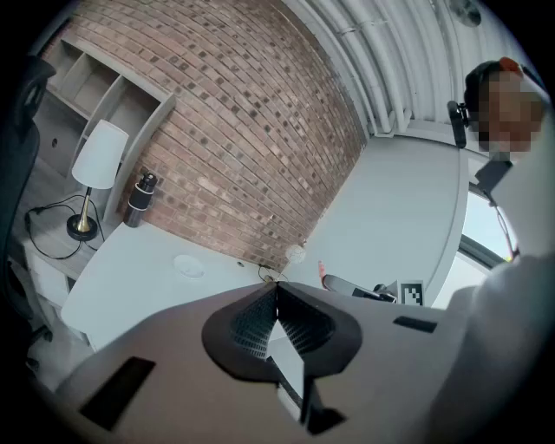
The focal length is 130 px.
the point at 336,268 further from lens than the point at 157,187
yes
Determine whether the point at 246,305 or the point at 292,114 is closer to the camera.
the point at 246,305
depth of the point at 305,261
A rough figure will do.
approx. 1235 millimeters
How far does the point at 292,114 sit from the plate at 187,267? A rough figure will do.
approx. 1070 millimeters
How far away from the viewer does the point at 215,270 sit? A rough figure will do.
approx. 649 millimeters
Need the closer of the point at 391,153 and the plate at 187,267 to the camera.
the plate at 187,267
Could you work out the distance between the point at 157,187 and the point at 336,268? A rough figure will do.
approx. 1391 millimeters
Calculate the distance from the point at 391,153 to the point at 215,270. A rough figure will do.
approx. 1990 millimeters
